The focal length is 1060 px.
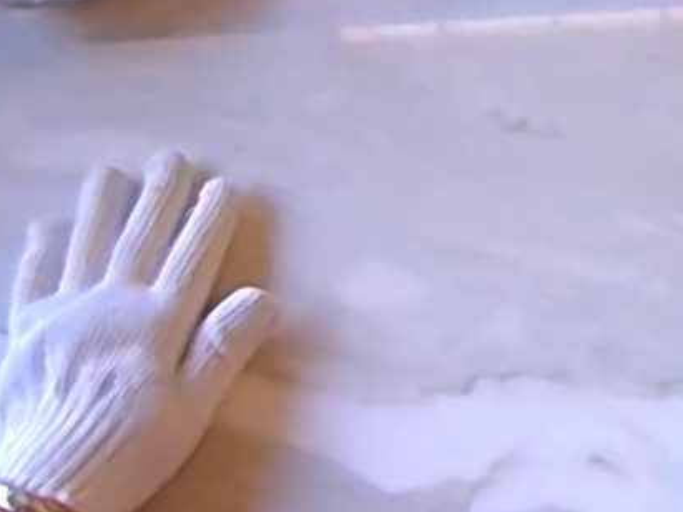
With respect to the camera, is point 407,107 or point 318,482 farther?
point 407,107

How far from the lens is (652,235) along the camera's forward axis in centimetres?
49.8

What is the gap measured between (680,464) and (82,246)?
0.298 meters

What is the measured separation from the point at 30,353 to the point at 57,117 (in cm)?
14.6

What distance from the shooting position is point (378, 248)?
0.522m

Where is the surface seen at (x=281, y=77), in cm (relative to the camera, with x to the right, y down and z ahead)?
(-2.9, -9.5, 58.1)

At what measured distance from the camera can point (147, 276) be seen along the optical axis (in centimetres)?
51.0

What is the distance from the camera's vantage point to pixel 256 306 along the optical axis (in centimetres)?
49.4

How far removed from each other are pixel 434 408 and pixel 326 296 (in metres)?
0.076

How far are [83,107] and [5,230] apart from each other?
7.9 centimetres

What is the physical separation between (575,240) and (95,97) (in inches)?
10.35

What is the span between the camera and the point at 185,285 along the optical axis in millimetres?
508

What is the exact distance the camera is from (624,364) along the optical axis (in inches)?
18.99

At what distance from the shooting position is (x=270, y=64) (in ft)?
1.922

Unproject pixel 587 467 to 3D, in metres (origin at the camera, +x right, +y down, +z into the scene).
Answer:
(0.112, 0.096, 0.468)

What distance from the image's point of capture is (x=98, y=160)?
0.555 m

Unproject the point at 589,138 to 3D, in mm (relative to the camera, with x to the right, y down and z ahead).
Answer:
(125, -59, 522)

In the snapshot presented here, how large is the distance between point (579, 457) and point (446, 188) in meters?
0.149

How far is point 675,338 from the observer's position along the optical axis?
1.583ft
